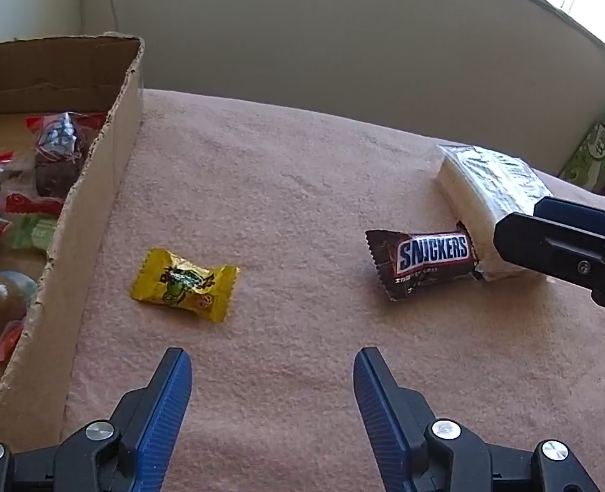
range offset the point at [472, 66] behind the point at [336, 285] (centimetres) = 46.0
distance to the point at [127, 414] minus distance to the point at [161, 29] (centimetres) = -48.2
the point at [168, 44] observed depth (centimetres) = 58.4
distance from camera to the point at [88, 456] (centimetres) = 6.2
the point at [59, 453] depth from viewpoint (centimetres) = 6.1
